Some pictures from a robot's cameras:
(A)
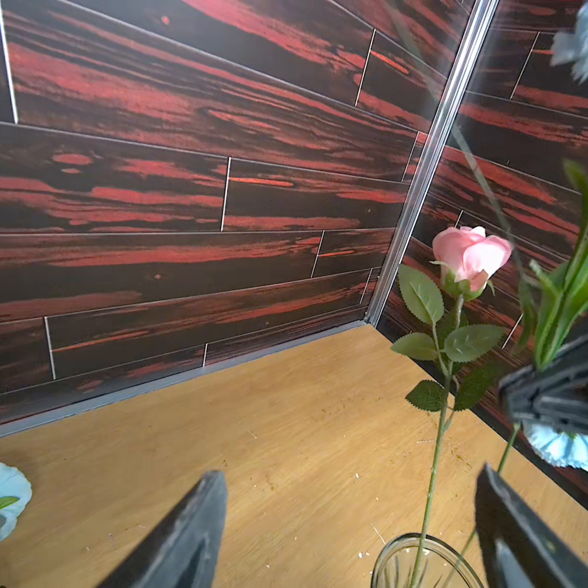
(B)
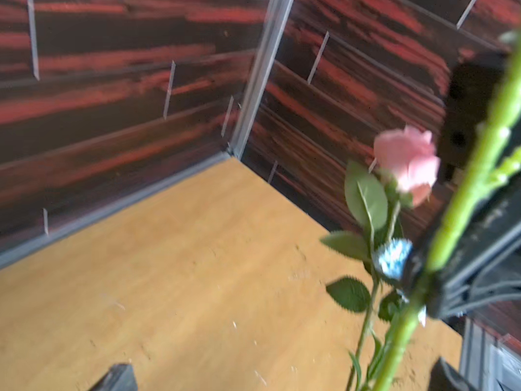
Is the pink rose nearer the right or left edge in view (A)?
right
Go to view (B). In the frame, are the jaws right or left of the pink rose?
left
